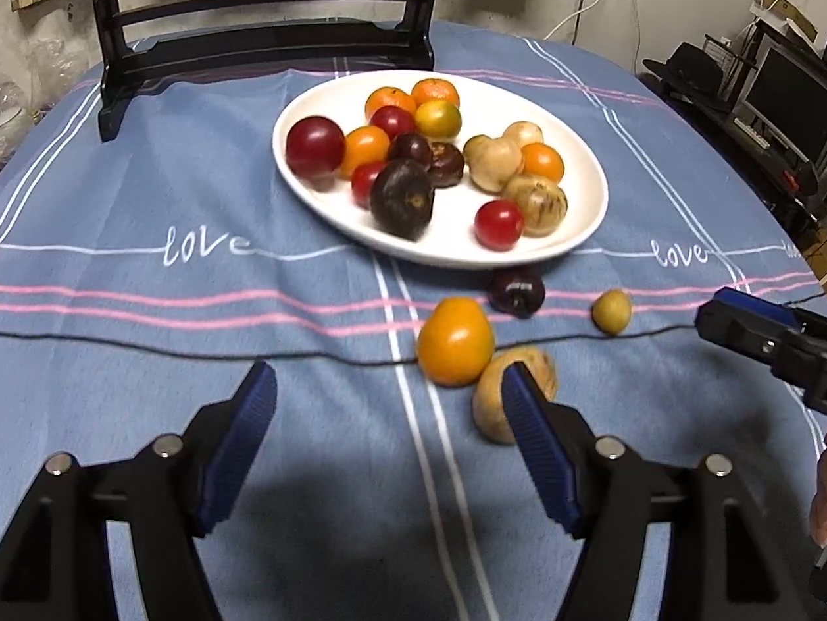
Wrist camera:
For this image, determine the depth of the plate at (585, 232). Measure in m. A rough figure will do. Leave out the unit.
0.23
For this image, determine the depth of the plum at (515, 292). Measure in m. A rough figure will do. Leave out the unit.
0.22
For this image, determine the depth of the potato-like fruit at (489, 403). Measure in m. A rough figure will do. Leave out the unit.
0.17
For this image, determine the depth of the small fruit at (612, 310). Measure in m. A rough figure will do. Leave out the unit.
0.22
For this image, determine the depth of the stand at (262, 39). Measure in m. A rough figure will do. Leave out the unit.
0.37
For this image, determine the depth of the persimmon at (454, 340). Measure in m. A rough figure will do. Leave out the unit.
0.18
